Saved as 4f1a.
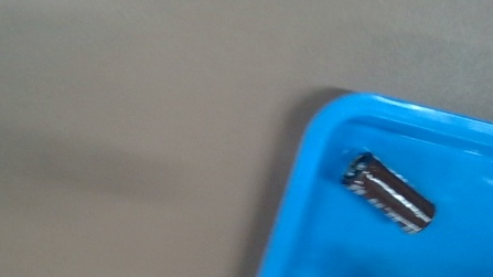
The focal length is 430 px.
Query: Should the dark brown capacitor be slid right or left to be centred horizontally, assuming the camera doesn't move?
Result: left
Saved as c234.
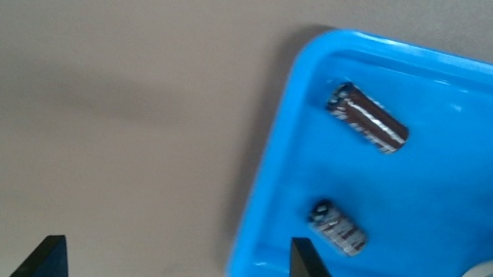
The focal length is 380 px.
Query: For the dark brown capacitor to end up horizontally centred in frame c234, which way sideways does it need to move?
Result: left
